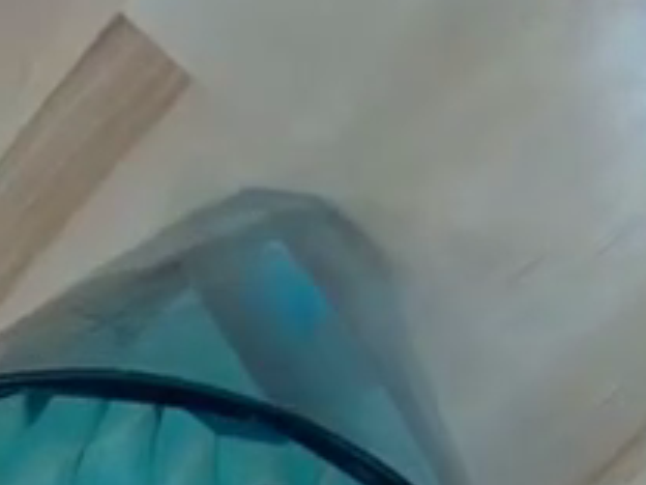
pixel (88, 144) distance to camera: 24.4 centimeters
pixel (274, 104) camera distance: 24.0 centimeters
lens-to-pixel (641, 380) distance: 25.2 centimeters
